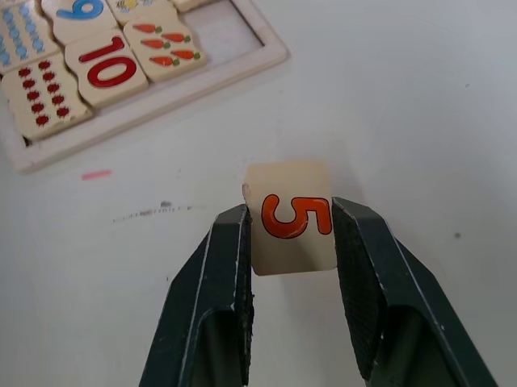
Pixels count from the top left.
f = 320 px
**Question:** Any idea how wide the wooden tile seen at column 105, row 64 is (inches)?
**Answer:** 1.0 inches

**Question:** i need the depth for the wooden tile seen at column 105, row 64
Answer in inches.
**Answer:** 5.4 inches

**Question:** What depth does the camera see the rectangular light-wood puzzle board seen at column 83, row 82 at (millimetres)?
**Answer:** 134 millimetres

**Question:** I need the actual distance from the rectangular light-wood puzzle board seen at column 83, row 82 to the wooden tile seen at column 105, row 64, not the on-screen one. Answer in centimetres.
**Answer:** 1.2 centimetres

